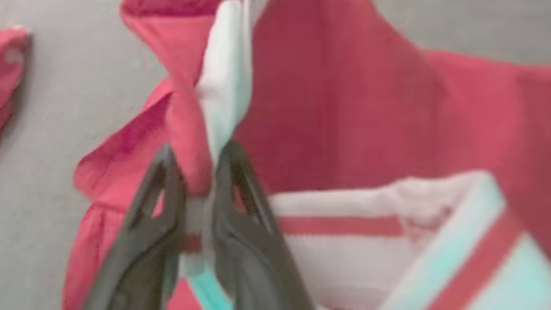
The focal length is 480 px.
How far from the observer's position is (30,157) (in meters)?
0.383

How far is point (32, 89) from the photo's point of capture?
1.429 feet

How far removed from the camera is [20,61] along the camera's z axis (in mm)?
469

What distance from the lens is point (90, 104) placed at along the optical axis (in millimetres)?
365

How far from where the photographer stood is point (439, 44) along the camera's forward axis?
23.4cm

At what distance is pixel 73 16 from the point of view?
0.458 metres

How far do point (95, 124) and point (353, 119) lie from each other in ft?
0.839

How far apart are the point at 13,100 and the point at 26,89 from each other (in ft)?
0.065

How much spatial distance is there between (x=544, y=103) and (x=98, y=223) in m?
0.225

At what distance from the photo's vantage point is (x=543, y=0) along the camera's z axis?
0.720 ft

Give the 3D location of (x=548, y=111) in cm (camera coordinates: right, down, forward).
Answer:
(8.8, -1.5, 17.0)

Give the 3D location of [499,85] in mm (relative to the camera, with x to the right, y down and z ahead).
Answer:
(76, -24, 177)

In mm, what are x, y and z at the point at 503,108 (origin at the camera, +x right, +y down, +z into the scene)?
(76, -16, 174)

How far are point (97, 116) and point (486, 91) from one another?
10.79 inches

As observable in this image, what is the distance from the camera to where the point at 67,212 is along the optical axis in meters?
0.329

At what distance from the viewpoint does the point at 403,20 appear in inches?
9.84

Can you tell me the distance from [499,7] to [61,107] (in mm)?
326
